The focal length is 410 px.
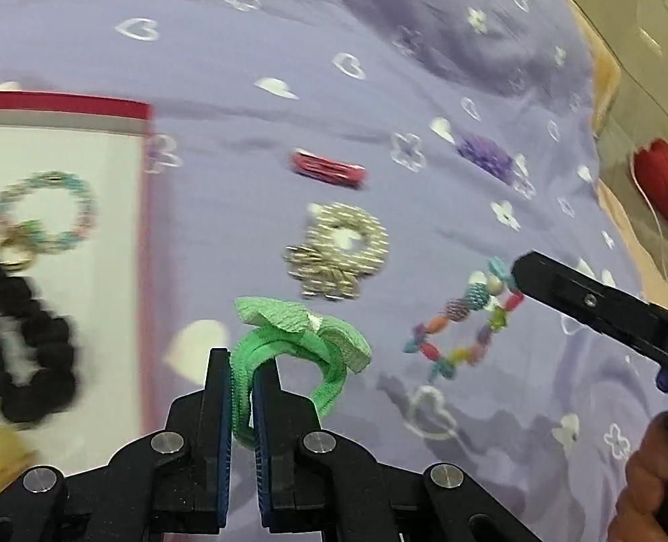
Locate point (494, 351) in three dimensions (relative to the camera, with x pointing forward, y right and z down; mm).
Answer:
(309, 130, 62)

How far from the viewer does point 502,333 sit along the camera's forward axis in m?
0.328

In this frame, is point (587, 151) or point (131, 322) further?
point (587, 151)

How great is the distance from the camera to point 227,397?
0.097 m

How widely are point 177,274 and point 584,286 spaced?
0.687 feet

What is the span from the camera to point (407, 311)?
28.6 centimetres

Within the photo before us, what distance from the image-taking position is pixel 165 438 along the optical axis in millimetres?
75

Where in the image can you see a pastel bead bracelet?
(47,212)

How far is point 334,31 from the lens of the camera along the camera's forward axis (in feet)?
1.500

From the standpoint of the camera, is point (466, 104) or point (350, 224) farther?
point (466, 104)

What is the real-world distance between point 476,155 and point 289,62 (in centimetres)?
24.2

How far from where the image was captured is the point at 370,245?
0.297 metres

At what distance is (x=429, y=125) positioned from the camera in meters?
0.495

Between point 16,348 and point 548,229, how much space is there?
0.541 meters

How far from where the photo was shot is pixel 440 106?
520mm

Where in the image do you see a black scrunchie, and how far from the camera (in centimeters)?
[11,339], 14.1 centimeters

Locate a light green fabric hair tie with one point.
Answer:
[298,345]

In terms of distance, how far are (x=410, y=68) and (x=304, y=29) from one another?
0.168m

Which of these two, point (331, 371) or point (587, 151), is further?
point (587, 151)

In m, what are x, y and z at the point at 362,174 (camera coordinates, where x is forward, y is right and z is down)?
(0.331, 0.024, -0.077)

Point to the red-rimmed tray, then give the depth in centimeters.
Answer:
(144,245), 21.5 centimeters
